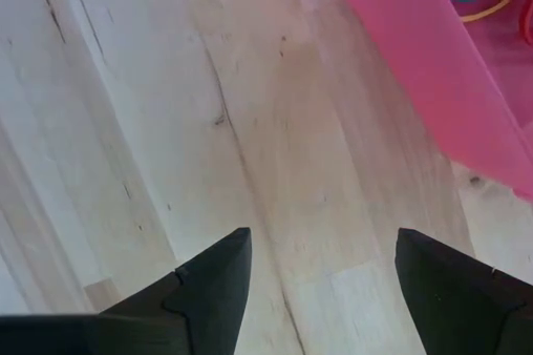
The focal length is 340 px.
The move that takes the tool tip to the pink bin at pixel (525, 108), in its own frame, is 9 cm to the right, 4 cm up and 6 cm forward.
